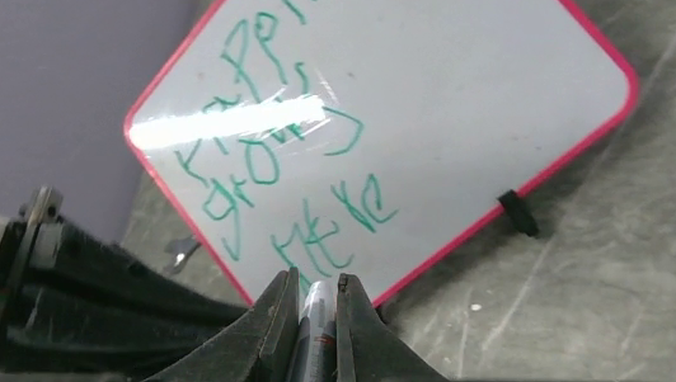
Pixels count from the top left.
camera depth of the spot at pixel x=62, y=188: 31.0 inches
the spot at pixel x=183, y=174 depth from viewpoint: 19.6 inches
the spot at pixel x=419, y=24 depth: 15.8 inches
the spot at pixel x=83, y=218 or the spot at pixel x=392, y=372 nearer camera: the spot at pixel x=392, y=372
